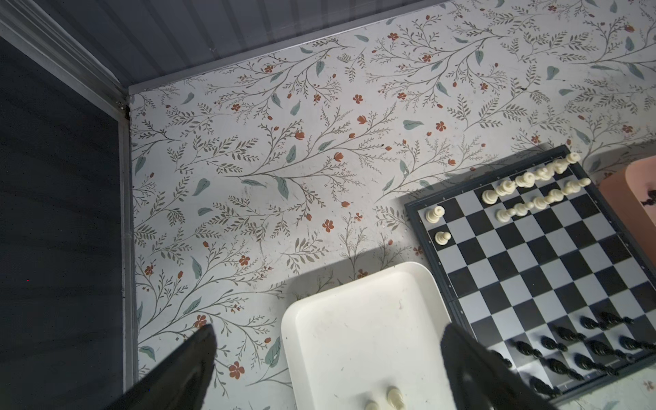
Prompt: Which side would I find the white tray located at (x=354, y=337) on relative to my fingers, left or right? Tell me briefly.
Response: right

Prompt: What advance is still needed to bring the fingertips level with the white tray located at (x=354, y=337)? A rough figure will do. Answer in a sentence.
Response: I'd say 128 millimeters.

